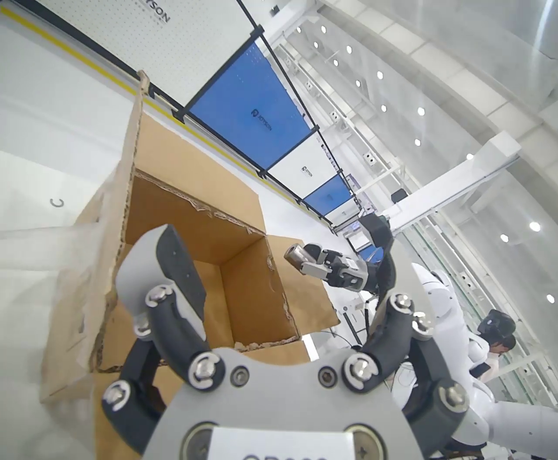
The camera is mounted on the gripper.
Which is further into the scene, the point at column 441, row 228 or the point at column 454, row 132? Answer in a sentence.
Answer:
Of the point at column 441, row 228 and the point at column 454, row 132, the more distant from the viewpoint is the point at column 441, row 228.
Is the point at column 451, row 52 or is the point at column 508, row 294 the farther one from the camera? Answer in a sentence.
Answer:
From the camera's viewpoint, the farther of the point at column 451, row 52 and the point at column 508, row 294 is the point at column 508, row 294.
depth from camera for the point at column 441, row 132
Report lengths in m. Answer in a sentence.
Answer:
The distance between the lens and the point at column 441, row 132 is 5.17 m.
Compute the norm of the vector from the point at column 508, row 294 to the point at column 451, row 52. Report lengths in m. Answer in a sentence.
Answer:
Measured point to point, the point at column 508, row 294 and the point at column 451, row 52 are 6.18 m apart.
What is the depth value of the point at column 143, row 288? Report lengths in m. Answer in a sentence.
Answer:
Relative to the camera, the point at column 143, row 288 sits at a depth of 0.08 m.
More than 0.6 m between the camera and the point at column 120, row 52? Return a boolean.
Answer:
true
